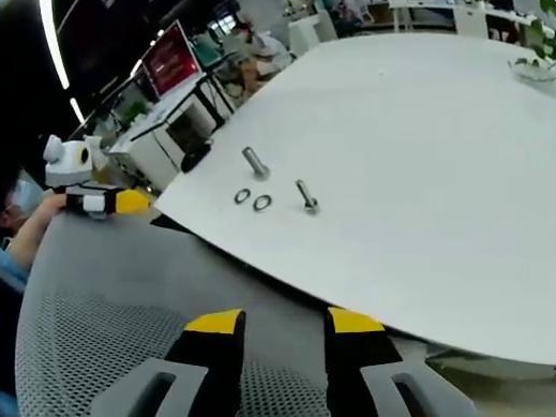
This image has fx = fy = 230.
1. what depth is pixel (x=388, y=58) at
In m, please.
0.569m.
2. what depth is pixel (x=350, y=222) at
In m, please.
0.289m.
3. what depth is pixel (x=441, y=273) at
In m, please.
0.192m.
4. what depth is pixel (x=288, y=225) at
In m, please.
0.333m.
